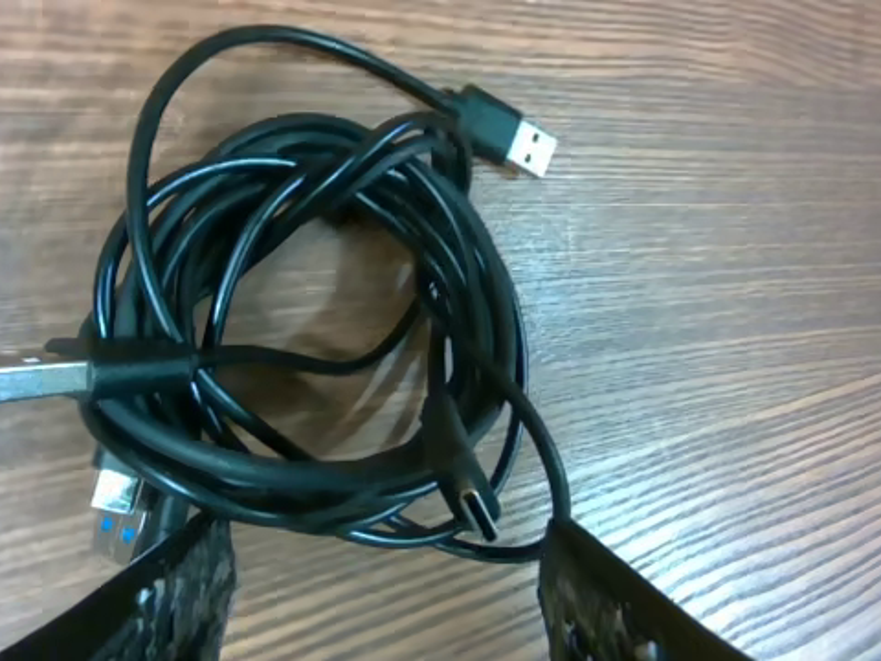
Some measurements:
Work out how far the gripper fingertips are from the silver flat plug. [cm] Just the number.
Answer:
6.1
